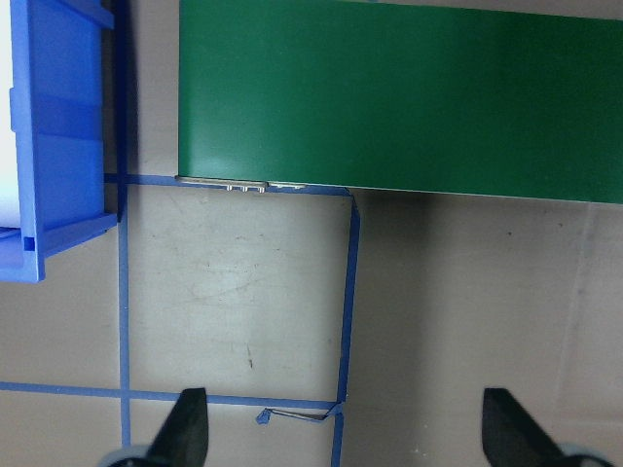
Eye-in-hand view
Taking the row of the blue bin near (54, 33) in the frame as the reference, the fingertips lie below it.
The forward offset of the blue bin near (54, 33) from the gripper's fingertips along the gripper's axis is 21 cm.
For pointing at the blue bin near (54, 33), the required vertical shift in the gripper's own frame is up.
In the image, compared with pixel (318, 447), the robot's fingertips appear higher.
